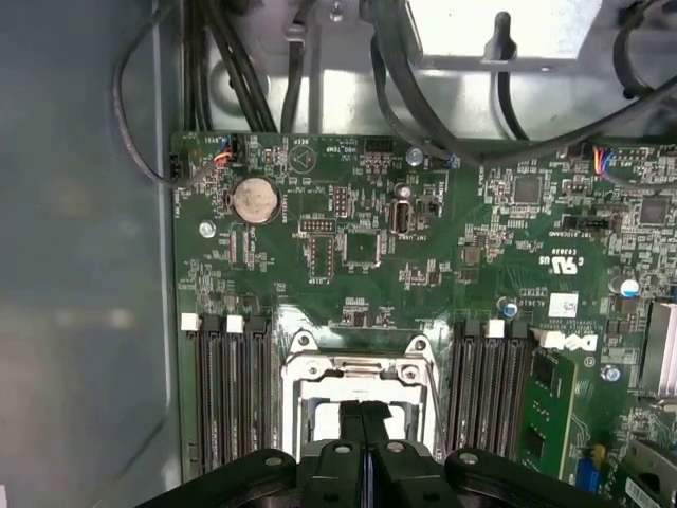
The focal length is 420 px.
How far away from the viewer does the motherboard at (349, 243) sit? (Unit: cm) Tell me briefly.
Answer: Close to 19.6 centimeters.
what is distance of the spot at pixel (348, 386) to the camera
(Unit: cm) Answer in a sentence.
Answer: Its depth is about 19.9 centimeters.
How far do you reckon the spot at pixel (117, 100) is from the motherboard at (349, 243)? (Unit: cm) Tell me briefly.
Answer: Just about 10.9 centimeters.
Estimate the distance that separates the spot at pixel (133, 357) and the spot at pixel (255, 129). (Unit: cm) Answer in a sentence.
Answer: That's roughly 11.4 centimeters.
